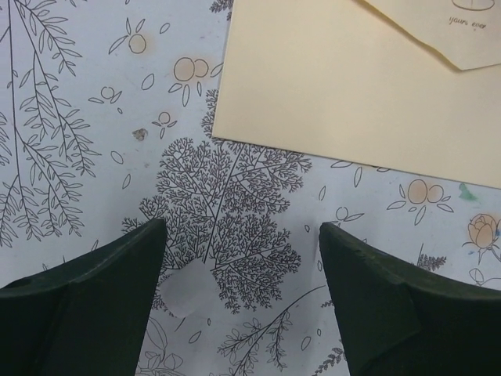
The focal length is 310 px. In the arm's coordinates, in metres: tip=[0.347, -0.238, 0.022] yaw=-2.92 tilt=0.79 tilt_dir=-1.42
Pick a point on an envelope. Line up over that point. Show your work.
Envelope: at (365, 82)
Going straight down, the gripper lands at: (241, 225)
Gap right in the image ≈ 0.061 m
Gap up in the image ≈ 0.070 m
Image right, in the arm's axes = (cos(yaw), sin(yaw)) = (cos(-2.92), sin(-2.92)) = (-0.976, -0.220)
Image up, in the arm's axes = (-sin(yaw), cos(yaw)) = (0.220, -0.976)
Move = gap right × image right + gap up × image up = 0.061 × (-0.976, -0.220) + 0.070 × (0.220, -0.976) = (-0.044, -0.082) m
Target = tip + move = (0.347, -0.238) + (-0.044, -0.082) = (0.303, -0.320) m
Length of the move = √((-0.044)² + (-0.082)²) = 0.093 m
Lined up before the move (within 0.02 m)? 0.093 ≥ 0.02, so no
